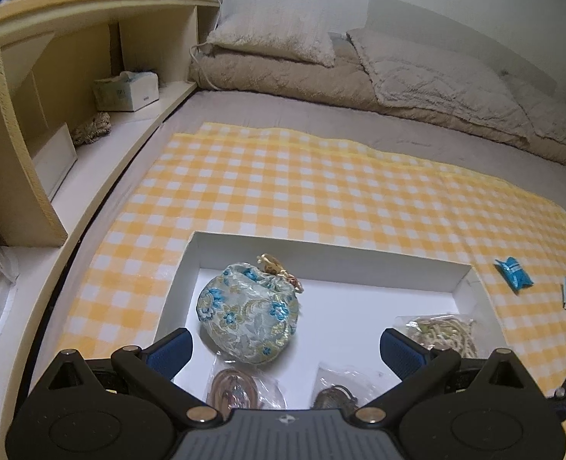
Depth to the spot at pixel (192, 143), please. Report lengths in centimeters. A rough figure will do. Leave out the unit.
48

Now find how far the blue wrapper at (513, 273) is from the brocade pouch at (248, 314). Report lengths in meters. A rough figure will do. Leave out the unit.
0.39

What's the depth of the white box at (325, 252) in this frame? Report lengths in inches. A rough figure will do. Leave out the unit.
11

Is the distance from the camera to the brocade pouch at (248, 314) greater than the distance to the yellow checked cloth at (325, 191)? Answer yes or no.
No

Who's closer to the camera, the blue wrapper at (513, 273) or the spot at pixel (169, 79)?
blue wrapper at (513, 273)

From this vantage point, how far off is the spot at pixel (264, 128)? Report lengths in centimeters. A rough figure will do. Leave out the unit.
57

